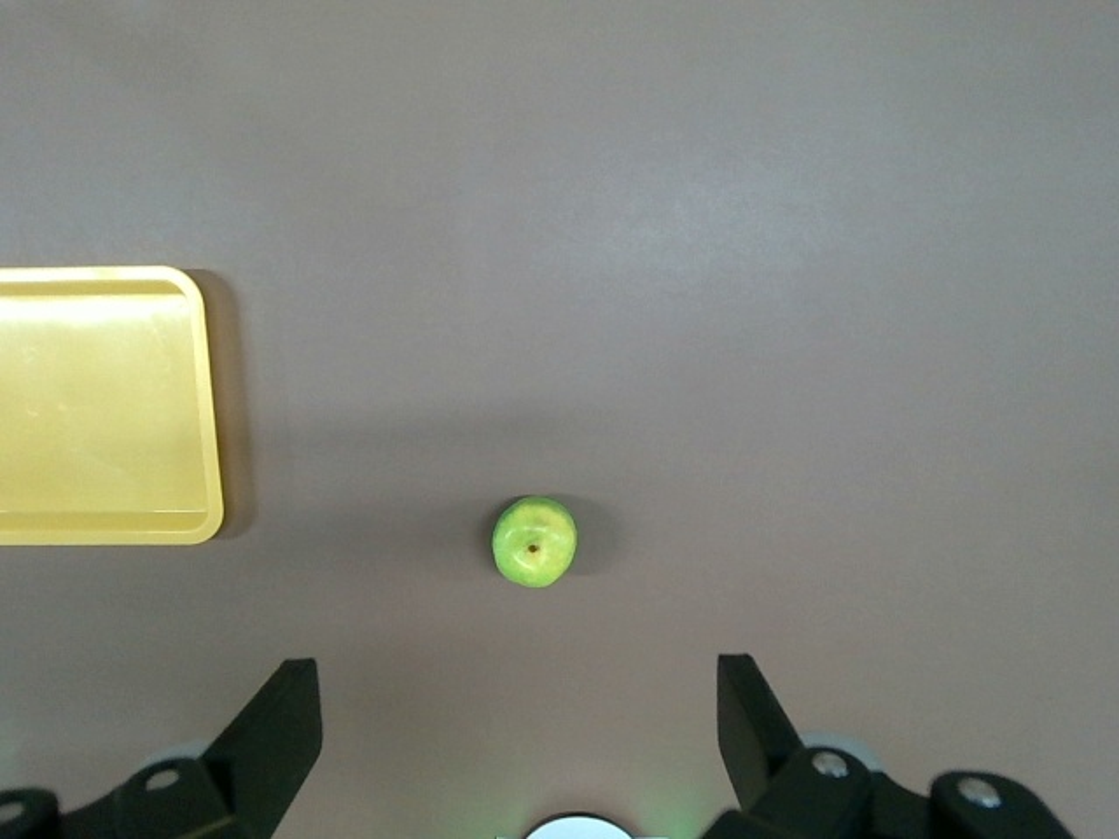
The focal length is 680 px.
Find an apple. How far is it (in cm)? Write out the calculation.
Pixel: (534, 533)
Endpoints: (534, 497), (534, 586)
Apparent size = 586 - 497 = 89 px
Actual size ~ 7.9 cm
Depth = focal length * actual size / apparent size = 680 * 7.9 / 89 = 60.4 cm
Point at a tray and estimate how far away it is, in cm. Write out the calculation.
Pixel: (107, 394)
Endpoints: (111, 268), (111, 542)
Apparent size = 542 - 268 = 274 px
Actual size ~ 26.2 cm
Depth = focal length * actual size / apparent size = 680 * 26.2 / 274 = 65.0 cm
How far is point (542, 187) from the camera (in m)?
0.612
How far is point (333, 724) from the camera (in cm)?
70.7
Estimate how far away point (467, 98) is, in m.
0.602
